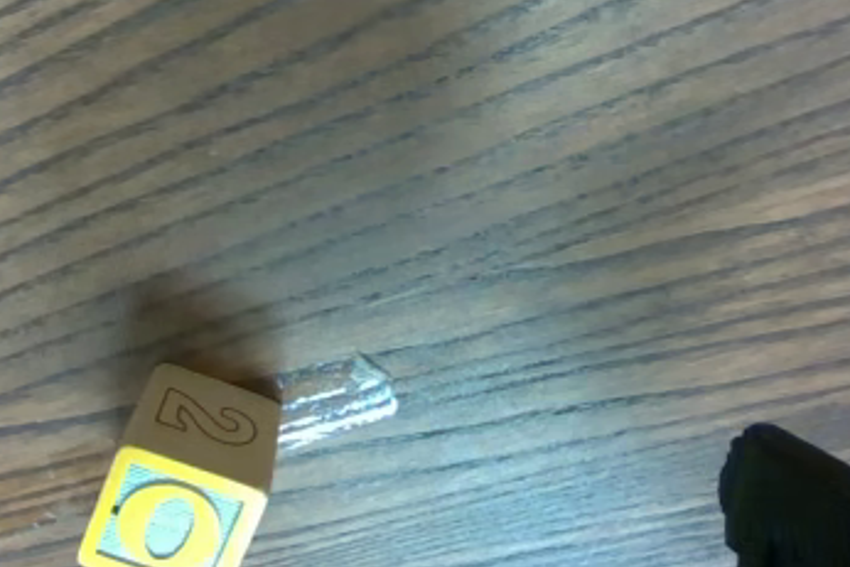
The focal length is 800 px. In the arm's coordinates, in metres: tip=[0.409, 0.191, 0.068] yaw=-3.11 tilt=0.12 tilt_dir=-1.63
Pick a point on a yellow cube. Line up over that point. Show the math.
Yellow cube: pixel (185, 494)
Spot straight below the gripper: (342, 232)
Offset right in the picture ≈ -0.029 m
Offset up in the picture ≈ -0.041 m
Picture right, in the arm's axes = (cos(yaw), sin(yaw)) = (cos(-3.11), sin(-3.11)) = (-1.000, -0.032)
Picture up, in the arm's axes = (-sin(yaw), cos(yaw)) = (0.032, -1.000)
Move = offset right × picture right + offset up × picture up = -0.029 × (-1.000, -0.032) + (-0.041) × (0.032, -1.000) = (0.028, 0.042) m
Goal = tip + move = (0.409, 0.191) + (0.028, 0.042) = (0.437, 0.233) m
Distance to move = √(0.028² + 0.042²) = 0.050 m
Lined up before moving (within 0.02 m)? 0.050 ≥ 0.02, so no
